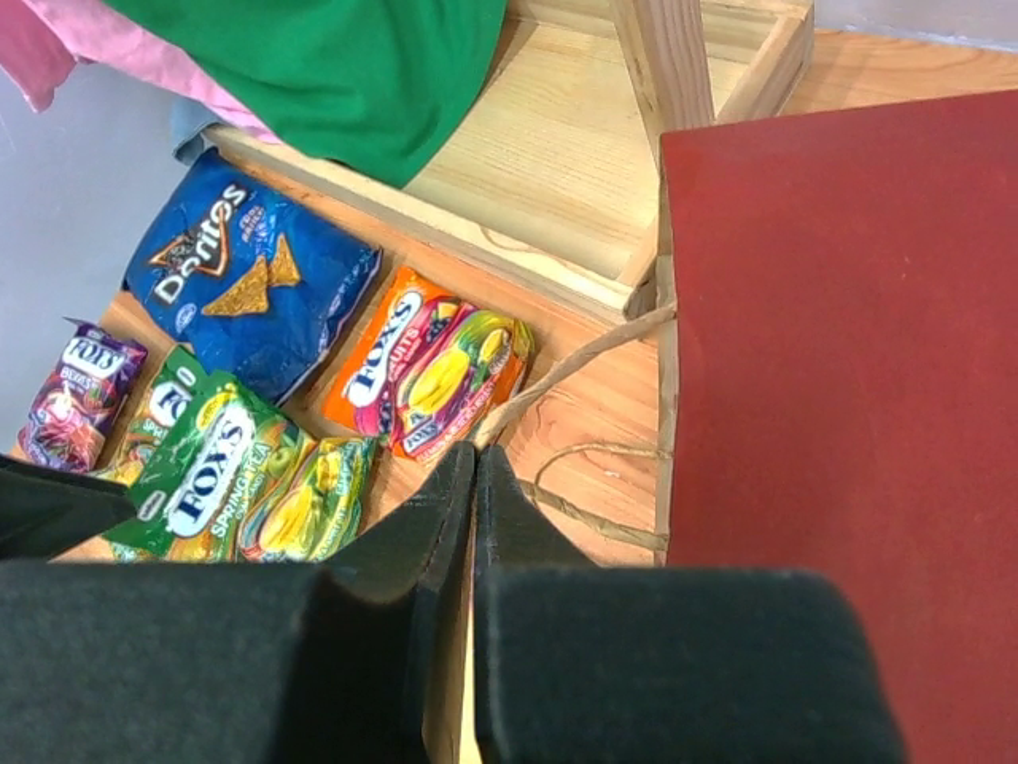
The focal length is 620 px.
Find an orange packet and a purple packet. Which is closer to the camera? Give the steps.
Orange packet: pixel (436, 358), depth ≈ 43.6 cm
Purple packet: pixel (75, 406), depth ≈ 59.6 cm
Compare the depths: 43.6 < 59.6
Answer: orange packet
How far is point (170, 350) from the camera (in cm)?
60.4
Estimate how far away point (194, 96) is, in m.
0.524
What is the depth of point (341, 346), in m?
0.518
